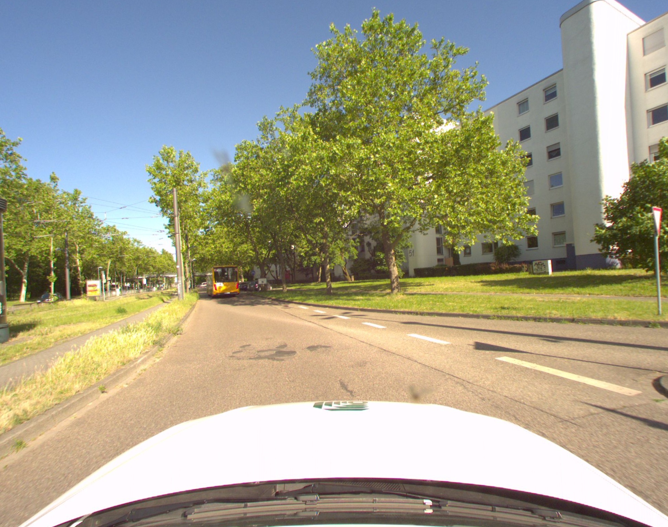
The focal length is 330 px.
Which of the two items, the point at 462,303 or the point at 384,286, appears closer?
the point at 462,303

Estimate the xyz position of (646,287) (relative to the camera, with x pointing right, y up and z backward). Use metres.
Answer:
(13.84, -1.04, -14.69)

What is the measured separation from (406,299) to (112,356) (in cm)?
1387

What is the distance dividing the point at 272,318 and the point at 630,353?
11076mm

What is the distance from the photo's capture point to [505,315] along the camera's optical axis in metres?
10.5

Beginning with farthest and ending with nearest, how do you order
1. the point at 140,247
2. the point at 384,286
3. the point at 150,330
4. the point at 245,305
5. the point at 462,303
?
the point at 140,247 → the point at 384,286 → the point at 245,305 → the point at 462,303 → the point at 150,330

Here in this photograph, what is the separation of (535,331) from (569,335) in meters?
0.78

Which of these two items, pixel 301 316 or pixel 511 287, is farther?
pixel 511 287

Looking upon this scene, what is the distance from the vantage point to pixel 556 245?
31.9m

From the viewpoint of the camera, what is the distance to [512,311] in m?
10.8

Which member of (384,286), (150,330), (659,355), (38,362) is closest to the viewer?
(659,355)

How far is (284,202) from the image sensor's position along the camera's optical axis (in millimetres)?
20665

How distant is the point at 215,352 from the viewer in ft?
24.3

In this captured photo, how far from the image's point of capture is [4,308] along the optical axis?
10266 millimetres

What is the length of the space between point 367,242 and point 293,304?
33708mm

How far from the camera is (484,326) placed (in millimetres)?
8960

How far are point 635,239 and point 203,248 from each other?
5703cm

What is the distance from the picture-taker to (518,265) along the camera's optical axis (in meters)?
29.8

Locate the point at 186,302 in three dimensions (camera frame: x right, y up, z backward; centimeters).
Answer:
(-903, -239, -2037)

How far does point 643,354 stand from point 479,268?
2972 centimetres

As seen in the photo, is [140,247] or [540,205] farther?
[140,247]

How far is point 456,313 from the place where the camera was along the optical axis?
11.7 metres

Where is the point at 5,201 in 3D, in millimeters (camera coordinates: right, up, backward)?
(-10191, 1900, -10502)
